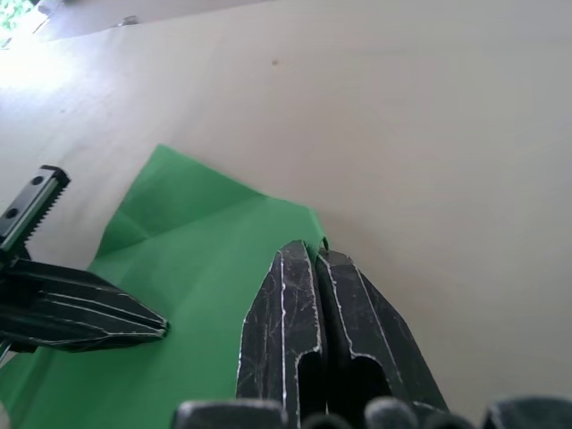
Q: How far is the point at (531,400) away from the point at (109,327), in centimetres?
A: 13.5
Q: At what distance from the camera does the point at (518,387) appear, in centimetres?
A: 8.3
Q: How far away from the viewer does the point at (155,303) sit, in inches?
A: 5.8
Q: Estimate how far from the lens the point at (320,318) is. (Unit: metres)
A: 0.063
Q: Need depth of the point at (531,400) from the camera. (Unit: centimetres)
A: 4.6
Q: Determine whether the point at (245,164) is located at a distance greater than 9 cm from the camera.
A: yes
